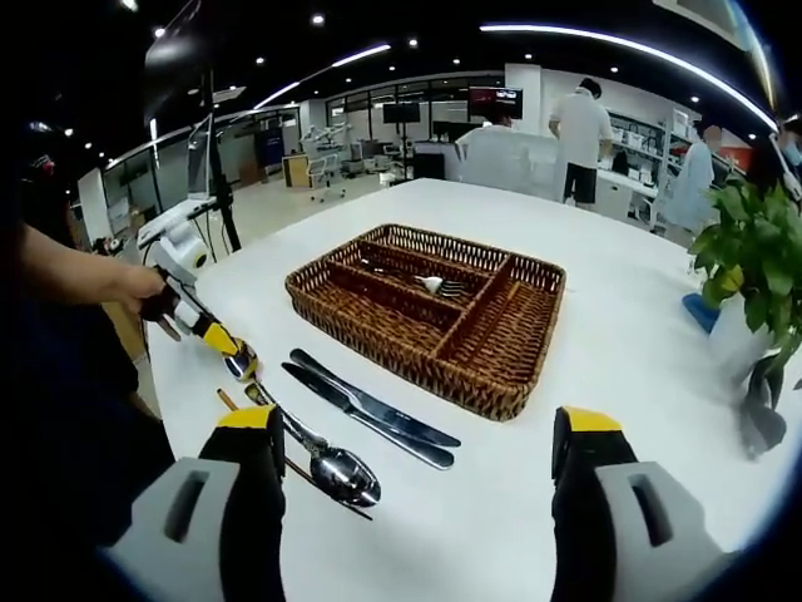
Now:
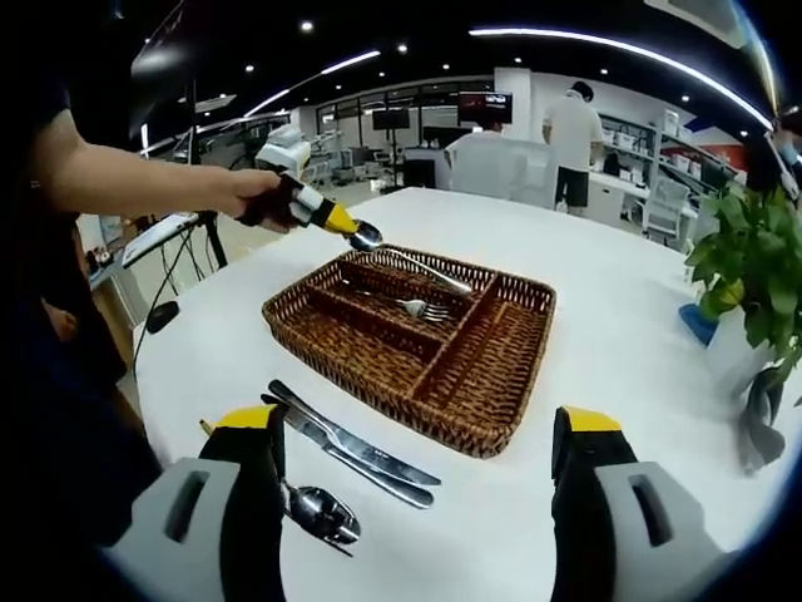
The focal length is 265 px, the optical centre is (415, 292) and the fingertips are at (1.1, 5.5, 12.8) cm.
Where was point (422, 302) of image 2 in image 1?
[440, 279]
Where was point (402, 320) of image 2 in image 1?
[422, 292]
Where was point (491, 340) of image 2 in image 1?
[505, 314]
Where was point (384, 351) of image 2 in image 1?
[404, 322]
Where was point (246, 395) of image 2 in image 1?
[268, 363]
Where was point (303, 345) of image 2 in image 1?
[328, 313]
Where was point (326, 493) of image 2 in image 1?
[347, 454]
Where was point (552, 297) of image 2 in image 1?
[561, 277]
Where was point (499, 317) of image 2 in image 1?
[512, 295]
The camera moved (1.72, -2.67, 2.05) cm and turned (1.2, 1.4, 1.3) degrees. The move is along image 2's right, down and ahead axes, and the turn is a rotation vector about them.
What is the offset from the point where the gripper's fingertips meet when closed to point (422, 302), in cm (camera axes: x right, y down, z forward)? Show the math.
In image 1: (440, 279)
Lens distortion: small
With the camera's turn undone = (440, 279) rotated by (-1.2, -1.4, -1.3) degrees = (433, 284)
Parallax in y = 284 - 302 = -18 px
Pixels from centre = 284 - 292 = -8 px
Depth = (focal length * move down - pixels from centre * move ahead) / parallax = (265 * (-2.67) - (-8) * 2.05) / (-18) = (-707.55 - (-16.4)) / (-18) = -691.15 / (-18) = 38.4 cm
Right of the camera = (x - centre x) * depth / focal length = (422 - 415) * 38.4 / 265 = 1.0 cm
Down from the camera = (y - centre y) * depth / focal length = (302 - 292) * 38.4 / 265 = 1.4 cm
From the fingertips = (right, down, depth) - fingertips = (1.0, 1.4, 38.4) - (1.1, 5.5, 12.8) = (-0.1, -4.1, 25.6) cm
Would closing now pinch that exact spot? no
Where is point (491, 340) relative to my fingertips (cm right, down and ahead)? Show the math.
In image 1: (505, 314)
Lens distortion: small
With the camera's turn undone = (505, 314) rotated by (-1.2, -1.4, -1.3) degrees = (499, 317)
Parallax in y = 317 - 340 = -23 px
Pixels from centre = 317 - 292 = 25 px
Depth = (focal length * move down - pixels from centre * move ahead) / parallax = (265 * (-2.67) - 25 * 2.05) / (-23) = (-707.55 - 51.25) / (-23) = -758.8 / (-23) = 33.0 cm
Right of the camera ~ 9.9 cm
Down from the camera ~ 6.2 cm
From the fingertips = (right, down, depth) - fingertips = (9.9, 6.2, 33.0) - (1.1, 5.5, 12.8) = (8.8, 0.7, 20.2) cm
Would closing now pinch that exact spot? no
